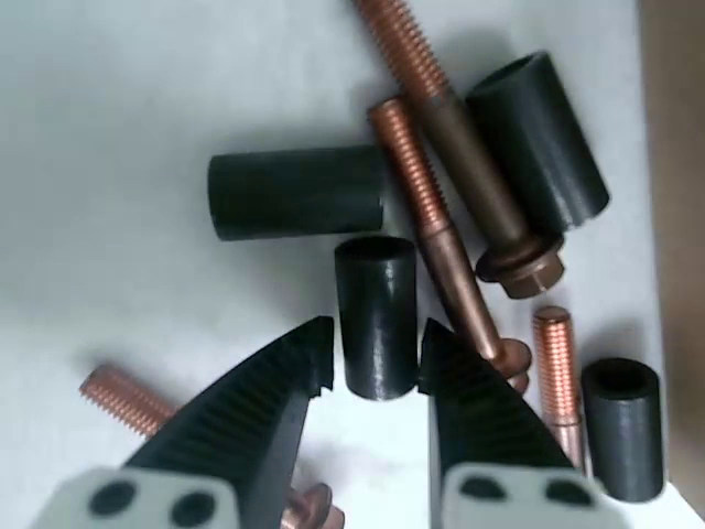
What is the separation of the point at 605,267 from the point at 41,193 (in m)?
0.132

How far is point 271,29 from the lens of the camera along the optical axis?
0.102 meters

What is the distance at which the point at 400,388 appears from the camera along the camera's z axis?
11.2 cm

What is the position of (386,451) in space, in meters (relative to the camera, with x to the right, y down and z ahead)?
(0.006, 0.051, 0.135)

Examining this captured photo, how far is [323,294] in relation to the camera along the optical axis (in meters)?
0.121

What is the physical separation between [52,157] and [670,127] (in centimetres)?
13.4

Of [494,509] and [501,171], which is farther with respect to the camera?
[501,171]

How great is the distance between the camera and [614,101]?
111 millimetres

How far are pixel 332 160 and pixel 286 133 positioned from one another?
17 millimetres

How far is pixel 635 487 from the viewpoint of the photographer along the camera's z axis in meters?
0.126

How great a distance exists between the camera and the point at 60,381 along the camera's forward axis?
122mm

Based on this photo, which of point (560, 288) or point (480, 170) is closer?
point (480, 170)

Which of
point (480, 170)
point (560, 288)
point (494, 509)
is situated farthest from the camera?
point (560, 288)

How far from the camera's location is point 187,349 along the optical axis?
0.401ft

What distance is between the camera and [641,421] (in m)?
0.119

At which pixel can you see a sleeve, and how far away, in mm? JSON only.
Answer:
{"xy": [377, 314], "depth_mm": 105}

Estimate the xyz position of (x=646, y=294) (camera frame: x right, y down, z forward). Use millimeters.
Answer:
(72, 8, 126)

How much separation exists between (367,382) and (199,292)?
45 millimetres
